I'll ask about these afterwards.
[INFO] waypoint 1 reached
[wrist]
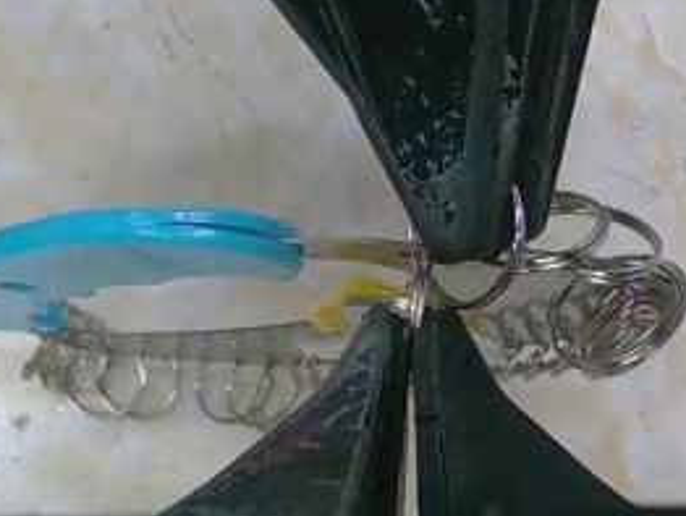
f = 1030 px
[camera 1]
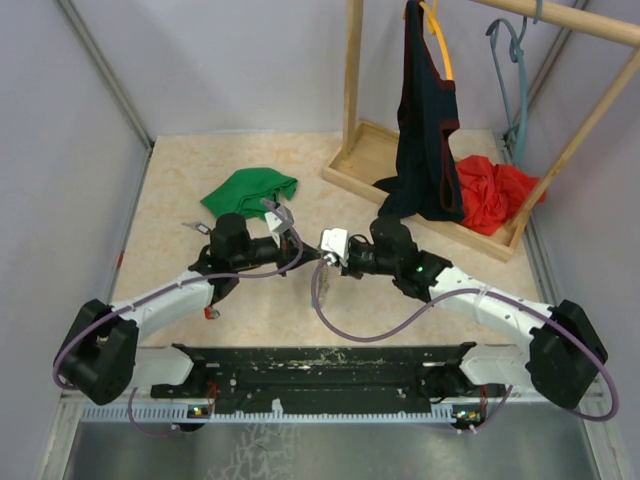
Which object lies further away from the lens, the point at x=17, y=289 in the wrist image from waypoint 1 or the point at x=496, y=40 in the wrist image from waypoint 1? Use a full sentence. Of the point at x=17, y=289 in the wrist image from waypoint 1 and the point at x=496, y=40 in the wrist image from waypoint 1, the more remote from the camera is the point at x=17, y=289 in the wrist image from waypoint 1.
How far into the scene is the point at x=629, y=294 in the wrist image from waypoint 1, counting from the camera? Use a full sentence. From the lens, the point at x=629, y=294 in the wrist image from waypoint 1 is about 0.175 meters away.
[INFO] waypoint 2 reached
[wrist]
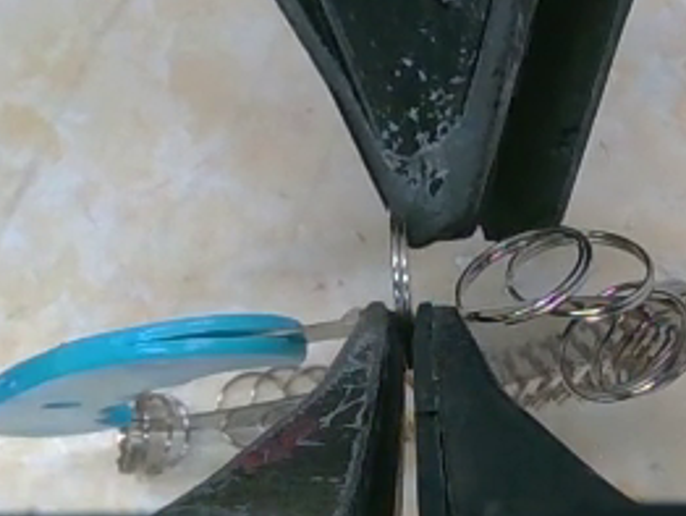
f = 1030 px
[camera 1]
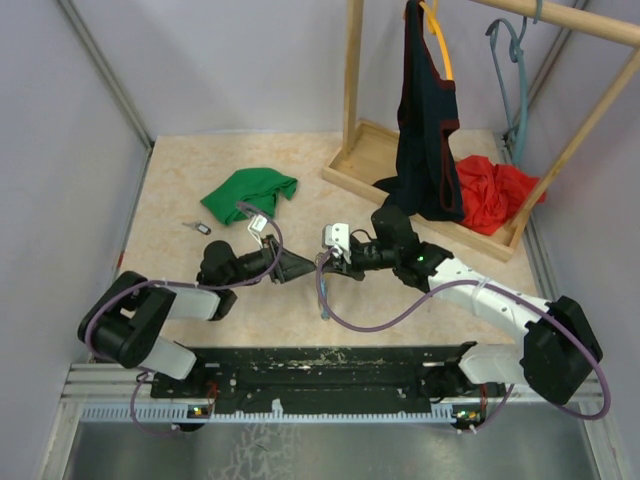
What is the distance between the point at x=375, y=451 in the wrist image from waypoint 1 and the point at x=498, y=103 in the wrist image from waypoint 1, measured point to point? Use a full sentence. Between the point at x=375, y=451 in the wrist image from waypoint 1 and the point at x=498, y=103 in the wrist image from waypoint 1, the distance is 0.047 meters.
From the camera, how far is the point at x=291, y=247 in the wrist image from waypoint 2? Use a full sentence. The point at x=291, y=247 in the wrist image from waypoint 2 lies at roughly 0.317 meters from the camera.
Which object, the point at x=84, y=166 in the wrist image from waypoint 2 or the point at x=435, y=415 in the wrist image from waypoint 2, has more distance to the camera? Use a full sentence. Of the point at x=84, y=166 in the wrist image from waypoint 2 and the point at x=435, y=415 in the wrist image from waypoint 2, the one sitting further away is the point at x=84, y=166 in the wrist image from waypoint 2.
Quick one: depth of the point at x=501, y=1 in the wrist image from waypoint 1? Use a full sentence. The camera is separated from the point at x=501, y=1 in the wrist image from waypoint 1 by 0.112 meters.
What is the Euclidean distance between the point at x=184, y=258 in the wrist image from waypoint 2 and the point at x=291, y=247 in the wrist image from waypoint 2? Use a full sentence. The point at x=184, y=258 in the wrist image from waypoint 2 and the point at x=291, y=247 in the wrist image from waypoint 2 sit about 0.032 meters from each other.
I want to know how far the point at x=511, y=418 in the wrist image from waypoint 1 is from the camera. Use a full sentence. The distance between the lens and the point at x=511, y=418 in the wrist image from waypoint 1 is 0.100 meters.
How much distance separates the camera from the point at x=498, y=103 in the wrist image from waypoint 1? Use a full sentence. The point at x=498, y=103 in the wrist image from waypoint 1 appears at a camera distance of 0.121 meters.
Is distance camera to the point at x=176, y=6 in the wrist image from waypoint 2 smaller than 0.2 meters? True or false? false
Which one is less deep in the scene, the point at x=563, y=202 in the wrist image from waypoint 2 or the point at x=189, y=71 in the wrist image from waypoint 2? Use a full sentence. Of the point at x=563, y=202 in the wrist image from waypoint 2 and the point at x=189, y=71 in the wrist image from waypoint 2, the one in front from the camera's view is the point at x=563, y=202 in the wrist image from waypoint 2.
